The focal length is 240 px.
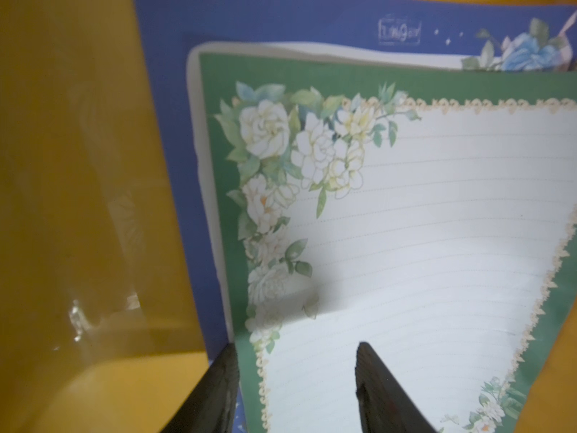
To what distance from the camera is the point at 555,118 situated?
3.74 inches

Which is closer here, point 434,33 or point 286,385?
point 434,33

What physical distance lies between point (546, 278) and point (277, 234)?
0.462 feet

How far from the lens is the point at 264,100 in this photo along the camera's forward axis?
0.234ft

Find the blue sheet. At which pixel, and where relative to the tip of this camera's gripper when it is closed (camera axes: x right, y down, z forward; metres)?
[175, 188], offset (-0.037, -0.058, -0.022)

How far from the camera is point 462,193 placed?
0.324 feet

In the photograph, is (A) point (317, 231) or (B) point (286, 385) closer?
(A) point (317, 231)

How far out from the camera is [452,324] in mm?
125

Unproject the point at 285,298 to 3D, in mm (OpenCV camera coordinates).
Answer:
(-1, 30, 95)

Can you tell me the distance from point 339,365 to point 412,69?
0.119 m

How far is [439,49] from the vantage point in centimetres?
8.0

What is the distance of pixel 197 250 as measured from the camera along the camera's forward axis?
0.265 ft

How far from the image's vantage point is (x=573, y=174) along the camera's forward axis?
0.341ft

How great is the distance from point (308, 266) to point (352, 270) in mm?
20

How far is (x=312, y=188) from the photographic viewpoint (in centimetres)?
8.3

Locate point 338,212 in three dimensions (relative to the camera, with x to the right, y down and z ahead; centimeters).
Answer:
(1.9, -0.1, 8.9)

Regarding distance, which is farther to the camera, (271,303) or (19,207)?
(271,303)

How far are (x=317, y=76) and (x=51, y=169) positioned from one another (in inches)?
2.96

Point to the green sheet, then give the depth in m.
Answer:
(438, 224), 0.102 m
